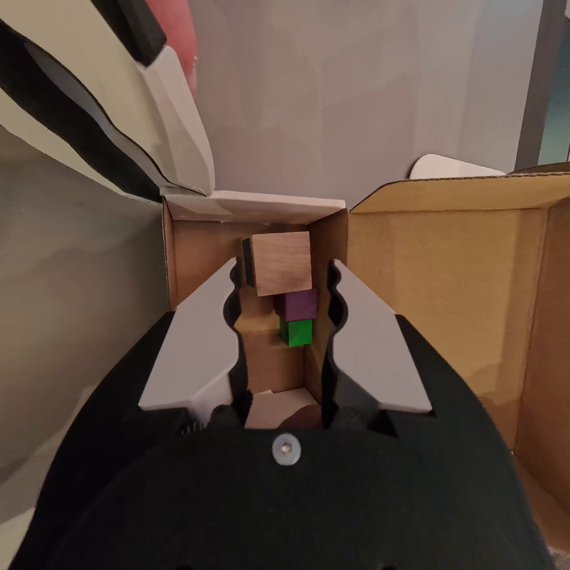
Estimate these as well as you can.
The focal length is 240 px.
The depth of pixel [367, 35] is 198 mm.
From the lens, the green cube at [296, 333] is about 184 mm away.
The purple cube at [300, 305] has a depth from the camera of 177 mm.
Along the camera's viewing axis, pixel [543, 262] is 119 mm out.
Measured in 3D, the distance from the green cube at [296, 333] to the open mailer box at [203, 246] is 94 mm.
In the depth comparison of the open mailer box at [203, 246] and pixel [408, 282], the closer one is pixel [408, 282].
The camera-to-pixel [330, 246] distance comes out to 167 mm.
